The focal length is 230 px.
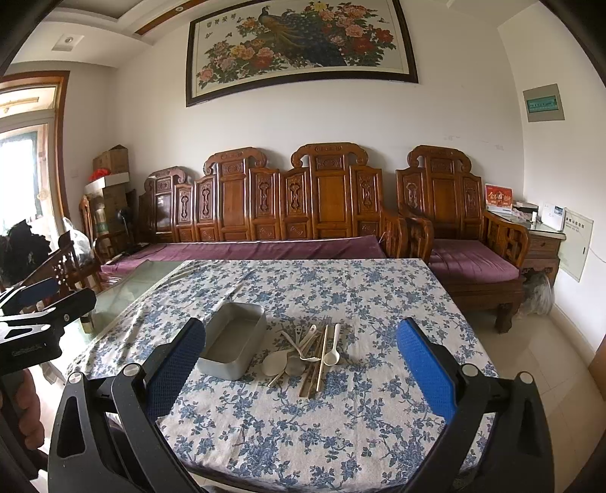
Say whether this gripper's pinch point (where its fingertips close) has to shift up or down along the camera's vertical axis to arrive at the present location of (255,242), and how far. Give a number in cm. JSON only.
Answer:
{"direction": "up", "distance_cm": 13.4}

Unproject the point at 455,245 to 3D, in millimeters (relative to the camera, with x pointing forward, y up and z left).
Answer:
(1233, 65, -960)

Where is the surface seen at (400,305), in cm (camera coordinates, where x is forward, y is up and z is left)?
(61.6, -14.1, -28.3)

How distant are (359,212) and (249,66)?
1404mm

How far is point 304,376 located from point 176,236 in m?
1.770

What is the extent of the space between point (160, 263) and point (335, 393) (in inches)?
41.27

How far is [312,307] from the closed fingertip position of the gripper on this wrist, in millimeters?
532

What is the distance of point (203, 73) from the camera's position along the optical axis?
1.359 meters

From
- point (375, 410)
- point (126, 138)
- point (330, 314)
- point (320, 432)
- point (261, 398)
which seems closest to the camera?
point (320, 432)

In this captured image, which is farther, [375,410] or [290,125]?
[290,125]

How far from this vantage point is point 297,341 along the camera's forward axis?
1.705ft

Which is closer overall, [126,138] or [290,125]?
[290,125]

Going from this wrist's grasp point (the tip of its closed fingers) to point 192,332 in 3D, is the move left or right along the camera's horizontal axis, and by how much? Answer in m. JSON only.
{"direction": "left", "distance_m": 0.052}

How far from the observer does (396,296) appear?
660mm

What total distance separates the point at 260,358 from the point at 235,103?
1.754 m

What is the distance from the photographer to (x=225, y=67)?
1.326m

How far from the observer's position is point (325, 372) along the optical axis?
42.8 centimetres

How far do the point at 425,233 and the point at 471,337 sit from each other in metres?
0.604

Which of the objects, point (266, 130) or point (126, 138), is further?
point (126, 138)

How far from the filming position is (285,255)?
1330 millimetres

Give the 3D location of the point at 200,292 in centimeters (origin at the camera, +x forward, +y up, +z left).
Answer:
(76.5, -12.7, 35.9)

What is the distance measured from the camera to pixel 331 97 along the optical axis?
135.7 cm

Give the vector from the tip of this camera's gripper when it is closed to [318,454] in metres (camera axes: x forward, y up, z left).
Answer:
(0.132, -0.267, -0.025)

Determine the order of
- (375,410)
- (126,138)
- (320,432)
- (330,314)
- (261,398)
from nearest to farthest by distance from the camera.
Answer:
(320,432)
(375,410)
(261,398)
(330,314)
(126,138)

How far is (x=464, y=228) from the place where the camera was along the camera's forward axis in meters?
1.366

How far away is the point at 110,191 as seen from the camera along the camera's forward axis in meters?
1.522

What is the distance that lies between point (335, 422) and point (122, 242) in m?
2.093
